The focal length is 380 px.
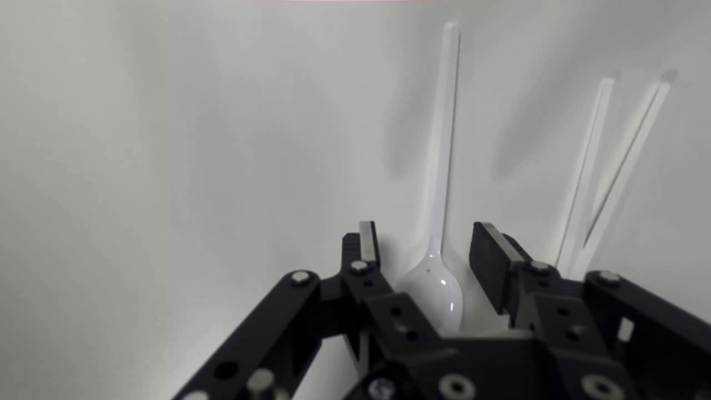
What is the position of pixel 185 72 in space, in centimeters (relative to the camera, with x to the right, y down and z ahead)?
(-7.3, -5.6, 16.9)

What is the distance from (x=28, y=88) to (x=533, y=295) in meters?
0.22

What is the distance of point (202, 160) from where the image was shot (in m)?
0.18

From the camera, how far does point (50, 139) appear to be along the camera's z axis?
0.18 m

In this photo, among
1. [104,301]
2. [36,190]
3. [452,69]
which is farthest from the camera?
[104,301]

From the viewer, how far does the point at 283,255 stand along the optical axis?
199 mm

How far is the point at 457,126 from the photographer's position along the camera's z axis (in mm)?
176

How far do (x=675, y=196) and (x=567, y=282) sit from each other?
117 millimetres

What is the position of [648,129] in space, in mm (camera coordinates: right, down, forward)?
(137, -32, 175)

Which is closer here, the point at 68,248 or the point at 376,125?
the point at 376,125

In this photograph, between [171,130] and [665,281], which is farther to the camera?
[665,281]

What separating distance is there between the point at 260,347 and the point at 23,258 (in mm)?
189

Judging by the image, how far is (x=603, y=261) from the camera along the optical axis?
0.20 meters

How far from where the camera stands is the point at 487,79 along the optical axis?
16.8 cm

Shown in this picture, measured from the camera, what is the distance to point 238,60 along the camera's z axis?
6.58 inches

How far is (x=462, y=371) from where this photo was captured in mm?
76

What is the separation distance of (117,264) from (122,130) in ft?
0.24

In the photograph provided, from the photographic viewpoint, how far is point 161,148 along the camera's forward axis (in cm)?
18.0

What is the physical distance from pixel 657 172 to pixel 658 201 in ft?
0.05

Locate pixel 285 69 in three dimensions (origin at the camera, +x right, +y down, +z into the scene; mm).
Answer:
(-28, -58, 168)

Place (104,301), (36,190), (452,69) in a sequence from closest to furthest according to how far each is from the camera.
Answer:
(452,69) < (36,190) < (104,301)

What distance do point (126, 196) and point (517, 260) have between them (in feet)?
0.59
